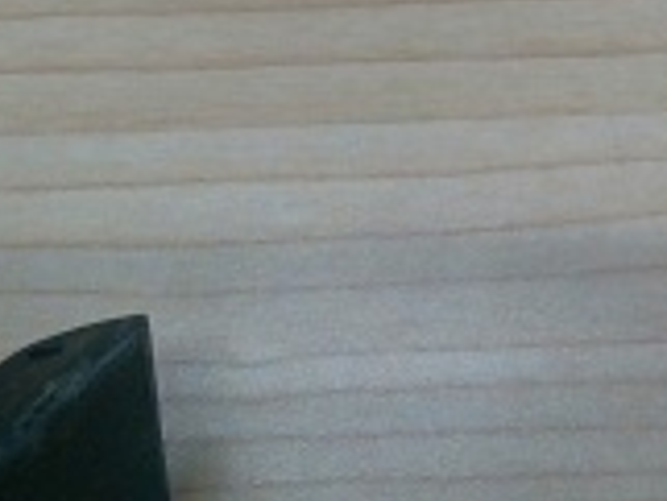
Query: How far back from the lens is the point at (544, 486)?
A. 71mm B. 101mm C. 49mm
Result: B
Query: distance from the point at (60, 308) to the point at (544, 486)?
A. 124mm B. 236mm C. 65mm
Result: C
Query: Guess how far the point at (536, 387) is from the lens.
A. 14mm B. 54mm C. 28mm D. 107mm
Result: D
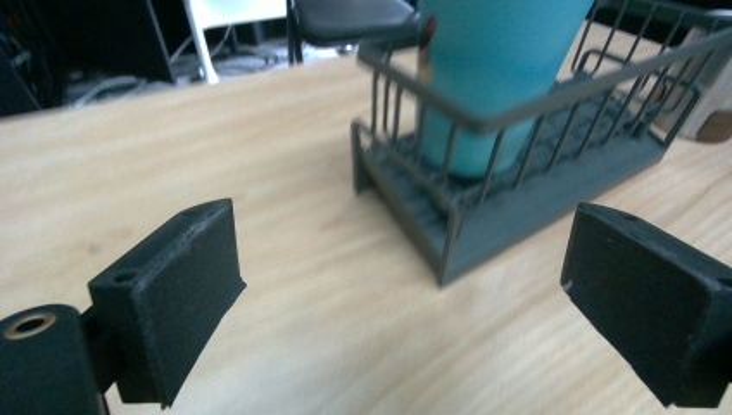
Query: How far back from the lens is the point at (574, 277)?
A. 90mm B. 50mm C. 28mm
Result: A
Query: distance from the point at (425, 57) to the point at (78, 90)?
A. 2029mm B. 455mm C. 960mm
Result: A
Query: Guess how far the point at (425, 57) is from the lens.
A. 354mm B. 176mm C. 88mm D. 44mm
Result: B
